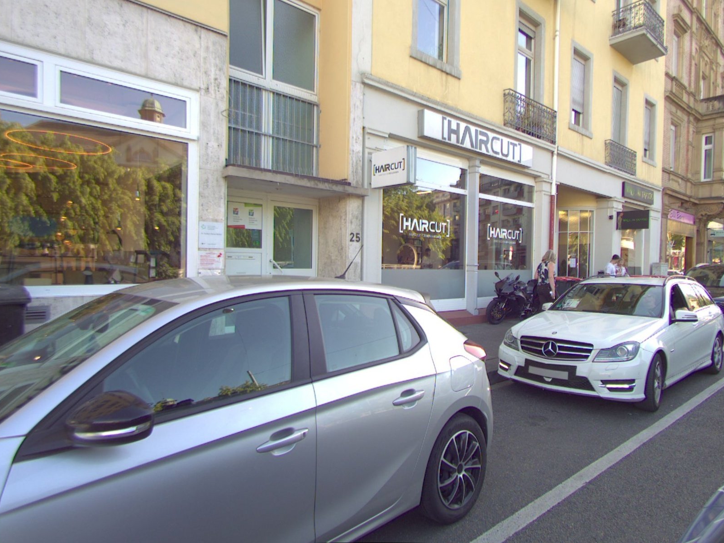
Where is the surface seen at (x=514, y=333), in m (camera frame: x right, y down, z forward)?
(1.95, 0.76, 5.71)

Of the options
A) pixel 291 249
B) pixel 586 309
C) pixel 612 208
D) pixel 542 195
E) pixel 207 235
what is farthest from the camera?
pixel 612 208

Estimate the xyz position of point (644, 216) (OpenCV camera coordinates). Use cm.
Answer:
(930, -174, 1459)

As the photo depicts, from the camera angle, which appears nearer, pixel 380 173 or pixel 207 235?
pixel 207 235

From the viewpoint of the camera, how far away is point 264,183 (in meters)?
7.08

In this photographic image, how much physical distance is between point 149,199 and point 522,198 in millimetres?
8731

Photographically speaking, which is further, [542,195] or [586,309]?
[542,195]

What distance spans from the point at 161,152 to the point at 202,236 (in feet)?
7.90

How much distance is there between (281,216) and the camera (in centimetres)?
953

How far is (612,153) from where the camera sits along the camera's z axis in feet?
47.3

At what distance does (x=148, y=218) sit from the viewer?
8181mm

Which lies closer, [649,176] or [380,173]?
[380,173]

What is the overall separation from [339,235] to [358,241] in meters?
0.34

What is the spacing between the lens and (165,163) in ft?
24.5

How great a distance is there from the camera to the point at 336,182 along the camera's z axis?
725cm

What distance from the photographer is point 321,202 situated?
27.3 feet

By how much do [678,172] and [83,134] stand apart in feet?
70.4

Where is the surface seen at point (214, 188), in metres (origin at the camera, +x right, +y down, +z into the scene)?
(-2.03, -1.10, 6.19)

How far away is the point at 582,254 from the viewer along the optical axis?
1692 centimetres

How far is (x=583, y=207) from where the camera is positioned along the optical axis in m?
16.1

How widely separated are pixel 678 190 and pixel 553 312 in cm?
1673

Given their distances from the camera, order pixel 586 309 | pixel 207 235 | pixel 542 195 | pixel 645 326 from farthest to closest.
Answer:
pixel 542 195
pixel 207 235
pixel 586 309
pixel 645 326

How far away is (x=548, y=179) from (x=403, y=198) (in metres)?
5.21
